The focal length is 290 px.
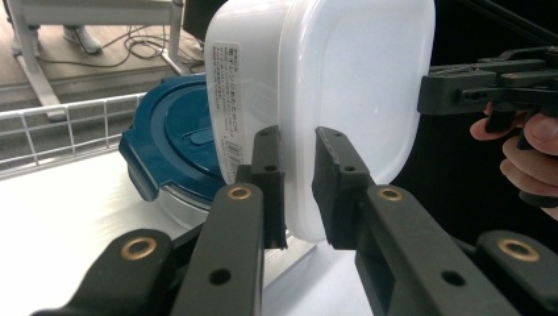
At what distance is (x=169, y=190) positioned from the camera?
0.562 feet

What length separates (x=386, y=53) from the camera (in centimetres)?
16.2

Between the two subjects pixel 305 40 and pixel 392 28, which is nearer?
pixel 305 40

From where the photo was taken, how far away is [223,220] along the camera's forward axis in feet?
0.21

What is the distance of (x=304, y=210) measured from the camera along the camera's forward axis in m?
0.13

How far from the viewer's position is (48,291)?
0.32 m

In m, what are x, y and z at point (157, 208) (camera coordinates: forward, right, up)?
(0.429, -0.184, -0.076)

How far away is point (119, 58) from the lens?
1.76m

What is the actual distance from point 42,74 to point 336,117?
1.78 meters

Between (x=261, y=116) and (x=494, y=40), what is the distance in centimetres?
113.6

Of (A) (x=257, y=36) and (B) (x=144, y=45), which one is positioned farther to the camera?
(B) (x=144, y=45)

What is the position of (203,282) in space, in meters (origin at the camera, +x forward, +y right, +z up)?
(0.050, -0.013, -0.022)

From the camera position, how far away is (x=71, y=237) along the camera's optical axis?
0.37 m

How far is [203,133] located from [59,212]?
31.7cm

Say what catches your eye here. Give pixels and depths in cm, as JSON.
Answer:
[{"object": "printed paper label", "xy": [230, 99], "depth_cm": 14.7}, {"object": "blue lid", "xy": [178, 140], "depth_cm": 19.3}]

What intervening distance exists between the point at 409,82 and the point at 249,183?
0.481 feet

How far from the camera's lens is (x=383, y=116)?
18.0cm

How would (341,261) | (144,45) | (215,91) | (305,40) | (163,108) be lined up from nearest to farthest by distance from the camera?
(305,40) → (215,91) → (163,108) → (341,261) → (144,45)
